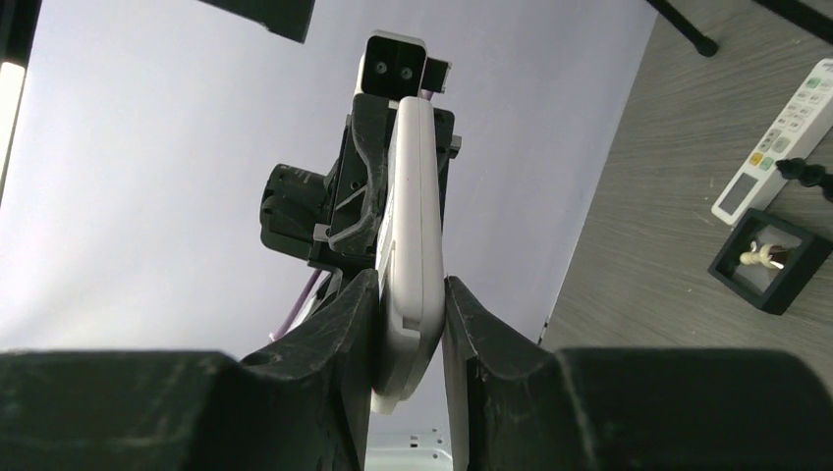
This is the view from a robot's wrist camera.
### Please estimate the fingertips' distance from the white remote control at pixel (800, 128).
Distance is 39.5 centimeters.

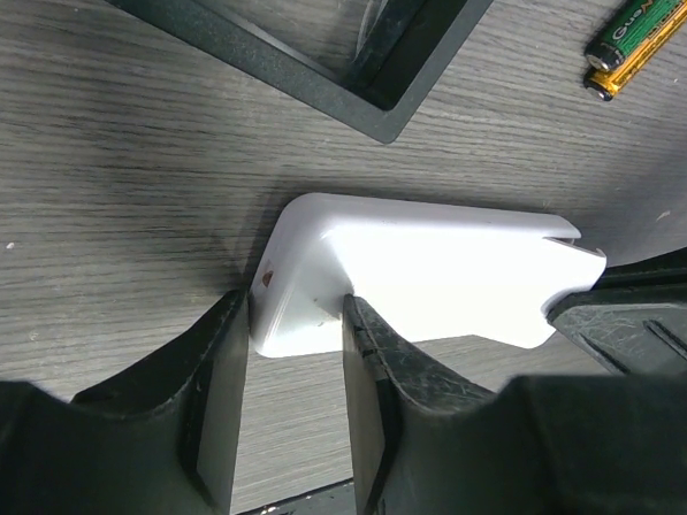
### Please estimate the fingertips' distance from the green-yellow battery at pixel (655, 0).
Distance is 13.7 centimeters.

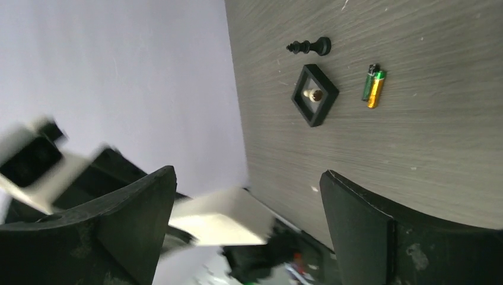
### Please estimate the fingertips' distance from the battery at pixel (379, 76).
Distance is 21.4 centimeters.

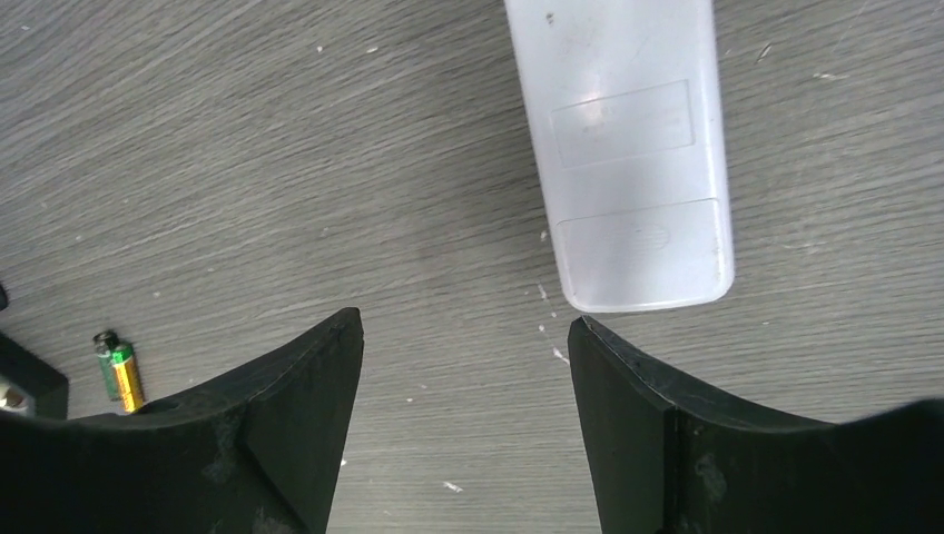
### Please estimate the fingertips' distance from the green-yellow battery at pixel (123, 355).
Distance is 23.2 centimeters.

